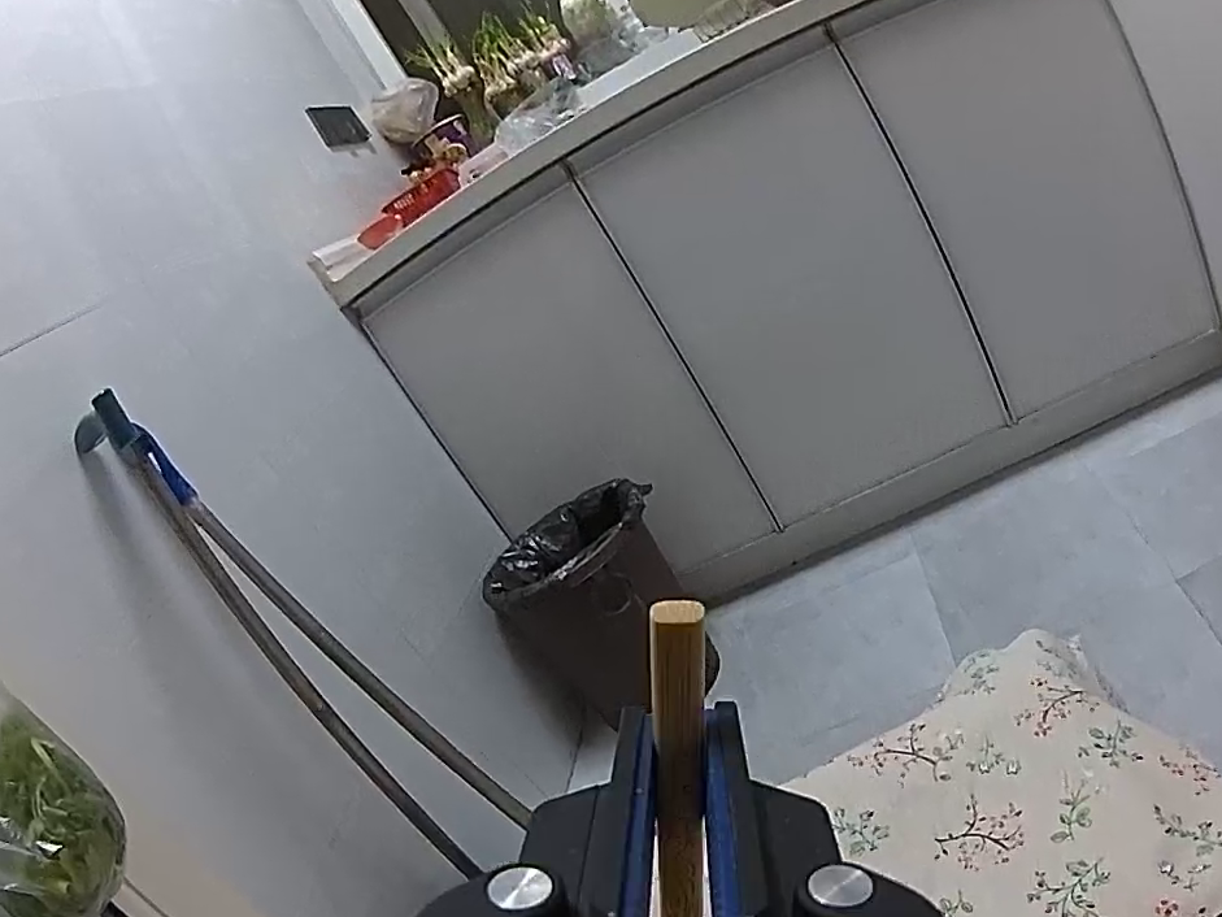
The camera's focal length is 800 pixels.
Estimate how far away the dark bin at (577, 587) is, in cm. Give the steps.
Actual size ~ 23.0 cm
Edge pixels: (541, 659), (657, 547)
Apparent size = sqrt((657 - 541)**2 + (659 - 547)**2) = 161 px
Depth = focal length * actual size / apparent size = 800 * 23.0 / 161 = 114.3 cm
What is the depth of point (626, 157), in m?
1.002
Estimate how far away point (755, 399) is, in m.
1.168
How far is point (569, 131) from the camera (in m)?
0.975
